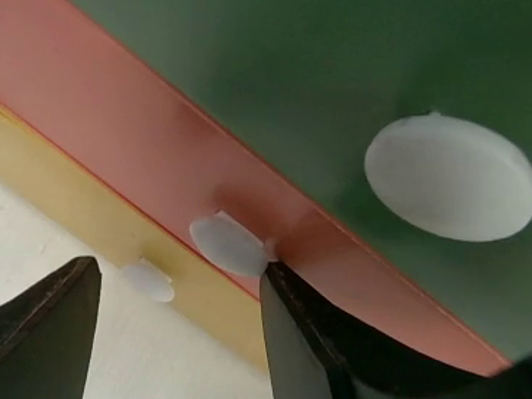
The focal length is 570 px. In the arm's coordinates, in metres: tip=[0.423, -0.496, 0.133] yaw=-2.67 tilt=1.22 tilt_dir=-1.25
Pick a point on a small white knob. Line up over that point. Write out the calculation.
Small white knob: at (142, 273)
Where the gripper would land: (102, 311)
Offset right in the image ≈ 0.008 m
Offset up in the image ≈ 0.012 m
Image right, in the arm's axes = (cos(yaw), sin(yaw)) = (cos(-2.67), sin(-2.67)) = (-0.891, -0.454)
Image up, in the arm's axes = (-sin(yaw), cos(yaw)) = (0.454, -0.891)
Move = offset right × image right + offset up × image up = 0.008 × (-0.891, -0.454) + 0.012 × (0.454, -0.891) = (-0.002, -0.014) m
Target = tip + move = (0.423, -0.496) + (-0.002, -0.014) = (0.421, -0.510) m
Distance to move = √((-0.002)² + (-0.014)²) = 0.014 m
Lined up to begin with (within 0.02 m)? 0.014 < 0.02, so yes
